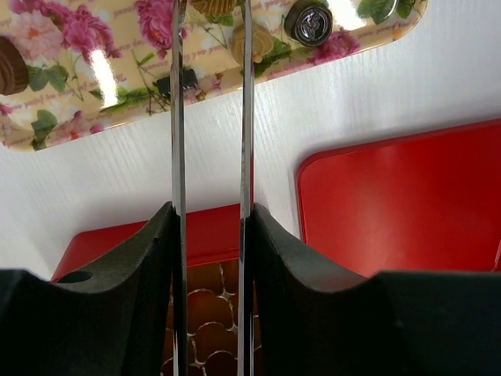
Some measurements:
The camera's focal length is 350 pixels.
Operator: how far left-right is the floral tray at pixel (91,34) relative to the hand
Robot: left: 3.1 inches
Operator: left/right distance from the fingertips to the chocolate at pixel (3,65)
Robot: left: 5.1 inches
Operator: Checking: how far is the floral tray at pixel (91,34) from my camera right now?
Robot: 8.6 inches
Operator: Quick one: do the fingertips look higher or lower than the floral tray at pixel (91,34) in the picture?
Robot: lower
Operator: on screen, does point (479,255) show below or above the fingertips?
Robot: below
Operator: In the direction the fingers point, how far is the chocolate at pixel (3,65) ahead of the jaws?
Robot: 4.1 inches
